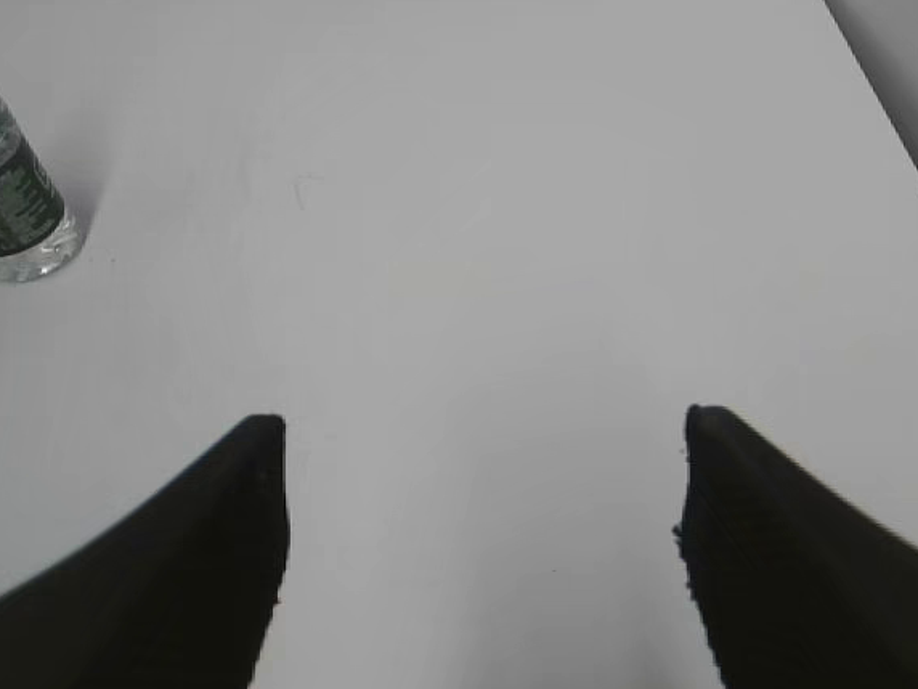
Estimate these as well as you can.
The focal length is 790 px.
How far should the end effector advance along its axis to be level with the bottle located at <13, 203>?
Around 29.3 cm forward.

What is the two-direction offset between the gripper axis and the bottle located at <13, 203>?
It's 23.3 cm left and 4.4 cm down in the gripper's frame.

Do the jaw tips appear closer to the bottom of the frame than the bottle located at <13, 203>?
Yes.

